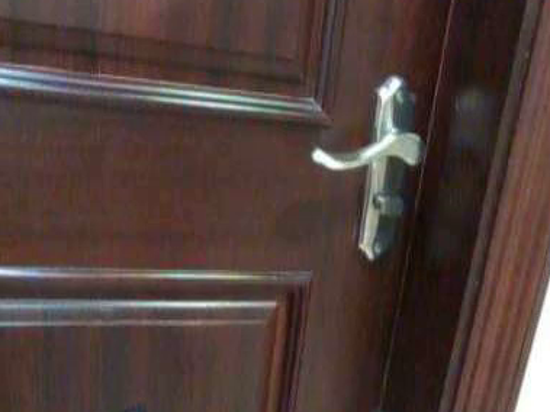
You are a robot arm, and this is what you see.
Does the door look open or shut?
Shut

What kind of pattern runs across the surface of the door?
Wood grain

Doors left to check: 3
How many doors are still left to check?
3 doors

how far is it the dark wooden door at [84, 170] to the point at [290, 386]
28.9 cm

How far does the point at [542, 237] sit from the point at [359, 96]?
19.5 cm

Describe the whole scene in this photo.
A dark reddish-brown wooden door with raised panel mouldings fills most of the view. A shiny silver lever handle on a long backplate is mounted near its right edge. The door frame runs along the right side, with a pale area beyond it in the lower corner.

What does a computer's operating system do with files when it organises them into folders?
It groups them in a directory structure so they can be found and managed easily.

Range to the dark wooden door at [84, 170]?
42.0 cm

